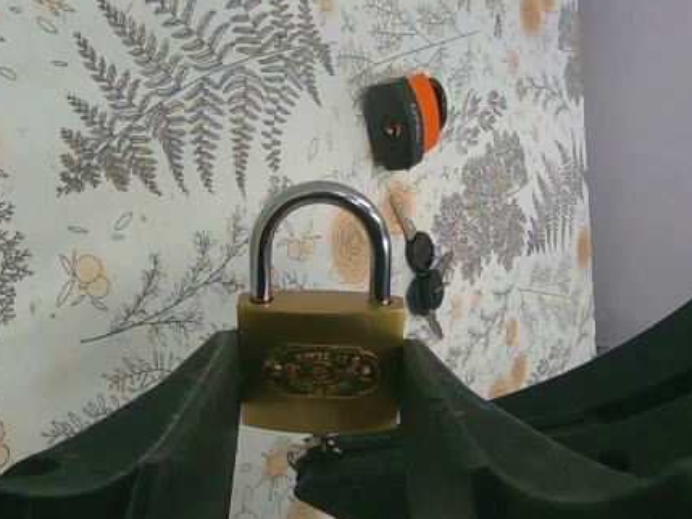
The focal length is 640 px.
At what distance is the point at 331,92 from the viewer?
314 millimetres

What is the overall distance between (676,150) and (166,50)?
52.0 cm

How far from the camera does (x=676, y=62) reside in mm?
575

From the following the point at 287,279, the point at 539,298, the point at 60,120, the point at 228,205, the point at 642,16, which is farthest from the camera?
the point at 642,16

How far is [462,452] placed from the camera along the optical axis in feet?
0.27

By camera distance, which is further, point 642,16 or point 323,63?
point 642,16

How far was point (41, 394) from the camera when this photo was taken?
20.4cm

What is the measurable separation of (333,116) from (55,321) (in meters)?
0.17

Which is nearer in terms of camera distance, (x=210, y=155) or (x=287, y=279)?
(x=210, y=155)

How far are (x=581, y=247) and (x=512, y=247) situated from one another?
163 millimetres

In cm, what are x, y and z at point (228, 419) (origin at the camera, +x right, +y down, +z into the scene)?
(-1.8, 2.4, 9.3)

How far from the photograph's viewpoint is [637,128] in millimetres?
609

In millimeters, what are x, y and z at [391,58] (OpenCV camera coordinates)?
(25, -111, 353)

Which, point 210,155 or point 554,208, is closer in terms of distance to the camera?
point 210,155

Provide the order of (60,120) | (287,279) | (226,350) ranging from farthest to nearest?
(287,279), (60,120), (226,350)

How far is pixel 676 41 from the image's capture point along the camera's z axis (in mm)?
570

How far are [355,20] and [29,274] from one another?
20.9 centimetres

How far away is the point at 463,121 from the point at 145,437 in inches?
14.75

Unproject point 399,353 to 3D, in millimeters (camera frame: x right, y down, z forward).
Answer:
(11, 21, 138)

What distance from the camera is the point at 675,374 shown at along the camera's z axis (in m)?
0.15

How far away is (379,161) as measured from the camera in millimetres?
343

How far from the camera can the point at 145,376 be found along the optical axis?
0.773 ft
